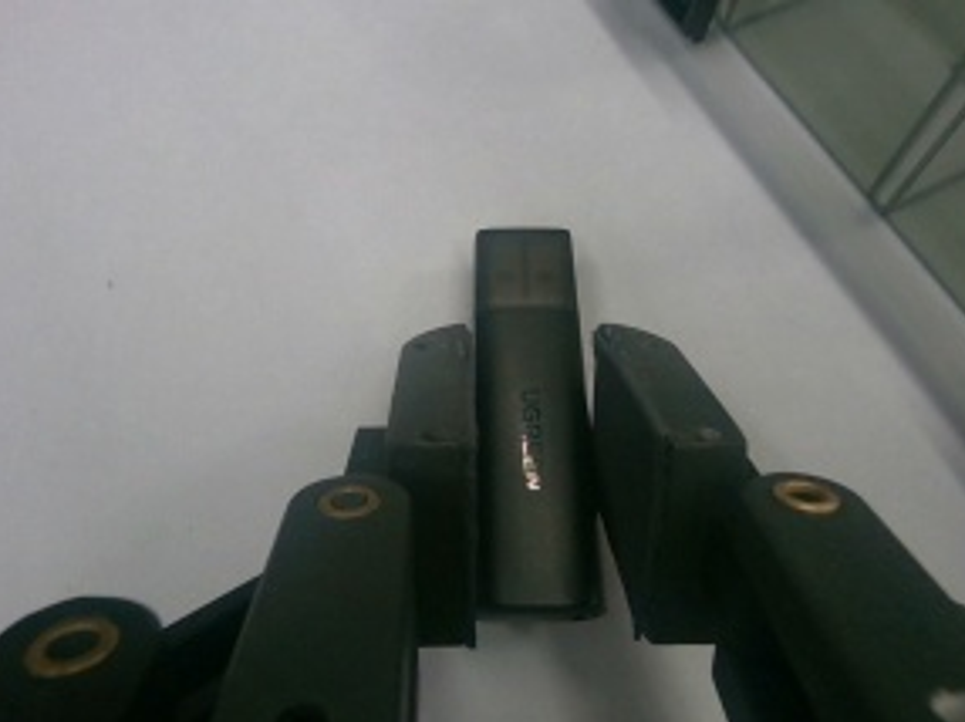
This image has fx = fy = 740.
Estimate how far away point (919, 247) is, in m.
0.12
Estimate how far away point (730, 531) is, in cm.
7.4
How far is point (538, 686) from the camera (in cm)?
10.3
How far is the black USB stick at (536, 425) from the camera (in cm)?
10.5
